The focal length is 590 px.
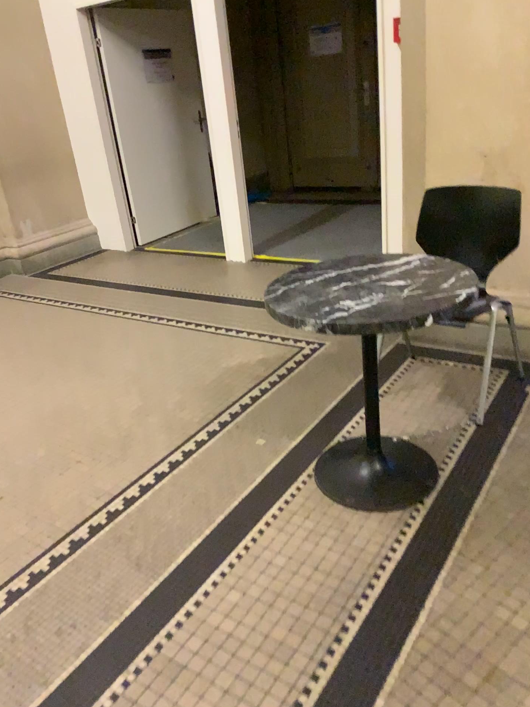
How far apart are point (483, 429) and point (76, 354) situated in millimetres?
2231

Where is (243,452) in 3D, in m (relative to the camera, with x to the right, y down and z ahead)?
(-0.08, 0.39, 2.32)

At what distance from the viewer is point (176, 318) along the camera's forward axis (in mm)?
3711

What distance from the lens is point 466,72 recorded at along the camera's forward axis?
2512 millimetres

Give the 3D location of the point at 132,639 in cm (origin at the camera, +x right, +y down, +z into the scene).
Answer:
(-35, 76, 157)

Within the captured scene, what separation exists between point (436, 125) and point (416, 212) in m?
0.48

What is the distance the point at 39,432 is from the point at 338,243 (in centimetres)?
300

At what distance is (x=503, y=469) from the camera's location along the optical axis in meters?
2.04

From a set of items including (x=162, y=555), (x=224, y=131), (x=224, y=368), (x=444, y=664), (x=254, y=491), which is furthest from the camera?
(x=224, y=131)

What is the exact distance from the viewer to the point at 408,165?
299cm

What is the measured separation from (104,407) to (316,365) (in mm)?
1029

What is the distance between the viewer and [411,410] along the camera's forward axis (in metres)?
2.44

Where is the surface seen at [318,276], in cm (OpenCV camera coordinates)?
(17, -24, 188)

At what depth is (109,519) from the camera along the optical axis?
80.0 inches

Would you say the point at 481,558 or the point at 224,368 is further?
the point at 224,368

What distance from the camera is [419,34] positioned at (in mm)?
2614

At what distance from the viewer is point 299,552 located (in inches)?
70.7

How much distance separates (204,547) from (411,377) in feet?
4.30

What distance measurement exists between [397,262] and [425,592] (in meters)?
0.98

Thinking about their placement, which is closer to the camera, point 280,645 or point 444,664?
point 444,664

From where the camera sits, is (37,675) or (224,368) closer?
(37,675)

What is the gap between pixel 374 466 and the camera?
6.92 ft

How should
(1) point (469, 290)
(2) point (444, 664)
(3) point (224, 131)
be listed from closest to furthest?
(2) point (444, 664)
(1) point (469, 290)
(3) point (224, 131)
